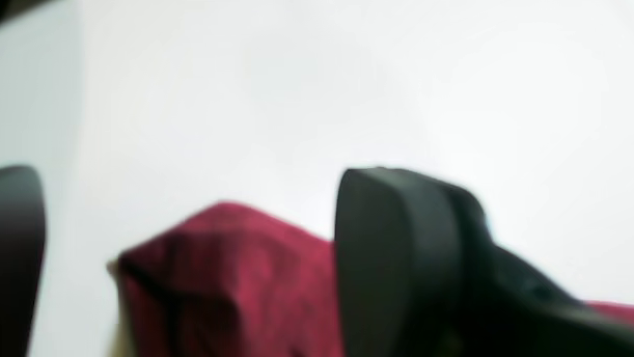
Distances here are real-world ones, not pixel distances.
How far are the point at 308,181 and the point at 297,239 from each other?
4.3 centimetres

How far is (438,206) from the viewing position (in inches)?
3.34

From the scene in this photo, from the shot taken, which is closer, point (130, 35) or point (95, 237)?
point (95, 237)

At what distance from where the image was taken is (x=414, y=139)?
342 mm

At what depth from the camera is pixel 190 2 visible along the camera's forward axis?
336 mm

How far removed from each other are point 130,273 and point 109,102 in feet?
0.31

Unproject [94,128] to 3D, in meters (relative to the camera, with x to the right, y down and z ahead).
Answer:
(-0.106, -0.025, 0.260)

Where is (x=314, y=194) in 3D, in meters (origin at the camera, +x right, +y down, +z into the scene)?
(-0.002, 0.008, 0.291)

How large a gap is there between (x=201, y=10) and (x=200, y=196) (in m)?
0.13

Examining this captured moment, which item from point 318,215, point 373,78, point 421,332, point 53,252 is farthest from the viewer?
point 373,78

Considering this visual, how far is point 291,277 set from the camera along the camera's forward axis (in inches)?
9.70

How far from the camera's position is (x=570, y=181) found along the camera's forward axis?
37.1 centimetres

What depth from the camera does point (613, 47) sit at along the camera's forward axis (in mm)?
480

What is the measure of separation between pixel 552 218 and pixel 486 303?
287 millimetres

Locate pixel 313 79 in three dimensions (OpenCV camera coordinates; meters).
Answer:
(-0.004, -0.056, 0.339)

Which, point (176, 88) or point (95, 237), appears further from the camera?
point (176, 88)

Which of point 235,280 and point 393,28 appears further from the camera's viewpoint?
point 393,28

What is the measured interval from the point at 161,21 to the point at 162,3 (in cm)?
1.4

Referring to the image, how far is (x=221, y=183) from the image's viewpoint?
272 mm

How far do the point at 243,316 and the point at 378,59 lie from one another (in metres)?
0.21

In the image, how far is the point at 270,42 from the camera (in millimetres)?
342

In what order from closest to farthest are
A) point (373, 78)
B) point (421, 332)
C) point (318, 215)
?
1. point (421, 332)
2. point (318, 215)
3. point (373, 78)

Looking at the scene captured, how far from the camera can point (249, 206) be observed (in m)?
0.27
